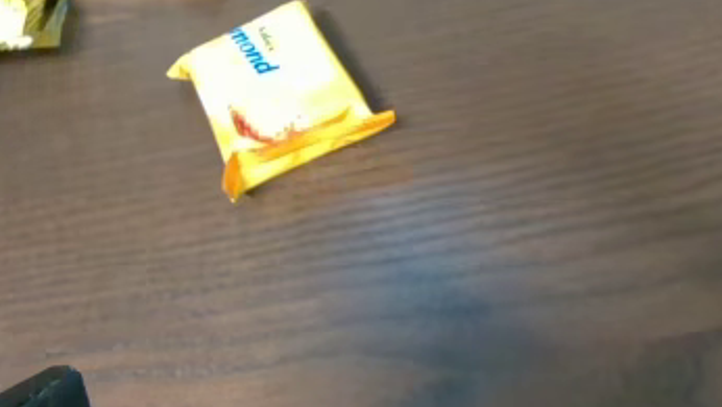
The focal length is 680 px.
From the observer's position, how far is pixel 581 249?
8.32 inches

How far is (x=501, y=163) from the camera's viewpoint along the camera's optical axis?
232 mm

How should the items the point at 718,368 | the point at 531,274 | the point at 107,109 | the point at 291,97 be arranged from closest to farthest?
the point at 718,368 → the point at 531,274 → the point at 291,97 → the point at 107,109

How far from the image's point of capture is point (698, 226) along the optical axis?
0.684 ft

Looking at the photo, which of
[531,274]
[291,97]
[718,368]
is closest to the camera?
[718,368]

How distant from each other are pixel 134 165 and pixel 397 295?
11.2cm

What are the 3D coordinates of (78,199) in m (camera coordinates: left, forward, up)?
(0.101, 0.251, 0.002)

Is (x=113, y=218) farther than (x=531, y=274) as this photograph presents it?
Yes

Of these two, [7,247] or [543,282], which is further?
[7,247]

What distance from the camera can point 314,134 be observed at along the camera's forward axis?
0.751 ft

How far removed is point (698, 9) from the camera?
0.834 feet

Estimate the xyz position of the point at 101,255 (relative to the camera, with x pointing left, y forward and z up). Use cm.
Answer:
(8.8, 23.8, -1.7)

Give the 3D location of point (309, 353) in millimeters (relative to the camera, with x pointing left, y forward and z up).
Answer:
(15, 208, -45)

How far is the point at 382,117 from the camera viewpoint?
0.231 m

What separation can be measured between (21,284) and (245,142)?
90mm

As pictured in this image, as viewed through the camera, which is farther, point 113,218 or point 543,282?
point 113,218

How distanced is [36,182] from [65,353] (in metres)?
0.072

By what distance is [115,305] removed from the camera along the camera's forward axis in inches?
8.93

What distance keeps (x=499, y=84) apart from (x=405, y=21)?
0.051 metres

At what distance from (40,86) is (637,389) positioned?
0.824 feet

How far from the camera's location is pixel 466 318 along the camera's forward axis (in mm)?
206

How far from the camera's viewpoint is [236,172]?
0.228 meters

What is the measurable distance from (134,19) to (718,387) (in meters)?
0.263
